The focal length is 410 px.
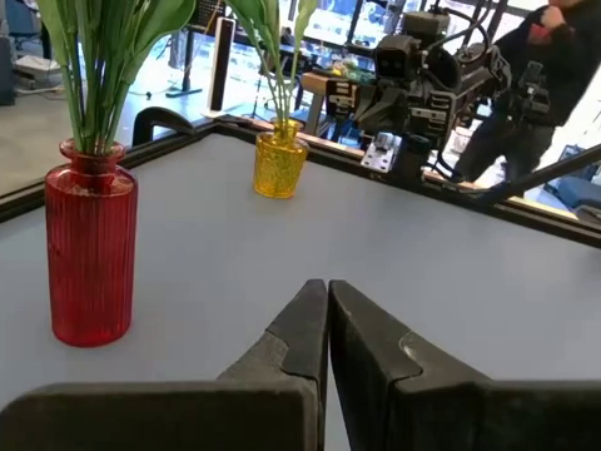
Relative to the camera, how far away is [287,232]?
0.48 metres

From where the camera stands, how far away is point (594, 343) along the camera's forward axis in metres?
0.42

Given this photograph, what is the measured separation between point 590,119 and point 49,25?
16.381 ft

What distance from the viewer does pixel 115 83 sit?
211mm

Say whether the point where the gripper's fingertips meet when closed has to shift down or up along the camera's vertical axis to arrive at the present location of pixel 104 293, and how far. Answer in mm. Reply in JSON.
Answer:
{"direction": "down", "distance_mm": 24}

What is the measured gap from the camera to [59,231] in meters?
0.23

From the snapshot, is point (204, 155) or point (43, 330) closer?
point (43, 330)

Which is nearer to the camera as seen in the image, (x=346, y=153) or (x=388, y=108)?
(x=388, y=108)

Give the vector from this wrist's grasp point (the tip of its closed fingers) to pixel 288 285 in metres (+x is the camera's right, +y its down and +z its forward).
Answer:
(-0.019, 0.037, 0.279)

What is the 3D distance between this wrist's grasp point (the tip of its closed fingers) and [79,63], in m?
0.19

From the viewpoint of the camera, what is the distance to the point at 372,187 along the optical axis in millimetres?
696

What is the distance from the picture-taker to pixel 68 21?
19.8cm

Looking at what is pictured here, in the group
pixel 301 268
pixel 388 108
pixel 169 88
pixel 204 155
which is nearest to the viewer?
pixel 301 268

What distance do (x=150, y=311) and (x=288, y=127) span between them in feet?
1.05

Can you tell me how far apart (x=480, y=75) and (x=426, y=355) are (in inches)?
25.93

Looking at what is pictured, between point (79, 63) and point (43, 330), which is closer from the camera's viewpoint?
point (79, 63)

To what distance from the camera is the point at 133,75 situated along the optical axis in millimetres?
215

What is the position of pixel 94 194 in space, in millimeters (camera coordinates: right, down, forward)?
(-117, -17, 226)

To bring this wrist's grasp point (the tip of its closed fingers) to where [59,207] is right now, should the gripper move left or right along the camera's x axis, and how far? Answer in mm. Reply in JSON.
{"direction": "left", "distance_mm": 144}

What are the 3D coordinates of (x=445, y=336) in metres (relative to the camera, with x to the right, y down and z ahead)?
(0.132, 0.102, 0.373)

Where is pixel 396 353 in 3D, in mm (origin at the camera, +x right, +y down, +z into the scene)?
(15, 21, 66)

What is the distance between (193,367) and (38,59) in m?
4.69

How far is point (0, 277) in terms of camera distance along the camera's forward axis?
309 millimetres

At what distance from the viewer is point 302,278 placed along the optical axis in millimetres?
405

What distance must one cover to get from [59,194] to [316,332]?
206 millimetres

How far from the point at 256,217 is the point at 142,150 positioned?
0.21m

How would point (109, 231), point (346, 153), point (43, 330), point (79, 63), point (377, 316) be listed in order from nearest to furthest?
point (377, 316) < point (79, 63) < point (109, 231) < point (43, 330) < point (346, 153)
